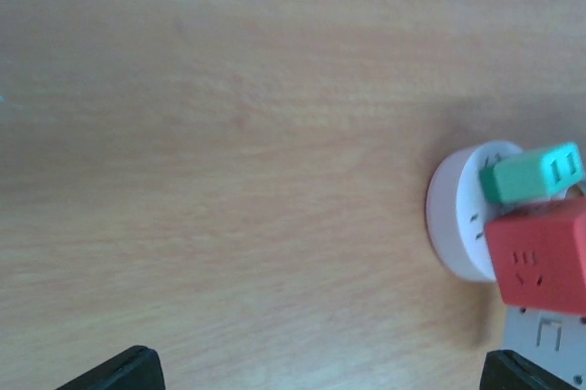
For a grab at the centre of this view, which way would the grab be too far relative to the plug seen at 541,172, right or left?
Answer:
left
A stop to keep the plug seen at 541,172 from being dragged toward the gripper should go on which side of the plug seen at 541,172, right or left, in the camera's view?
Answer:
left
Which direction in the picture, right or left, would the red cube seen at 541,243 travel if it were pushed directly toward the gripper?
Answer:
left
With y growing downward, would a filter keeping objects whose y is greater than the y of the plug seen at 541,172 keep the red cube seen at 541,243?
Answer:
yes
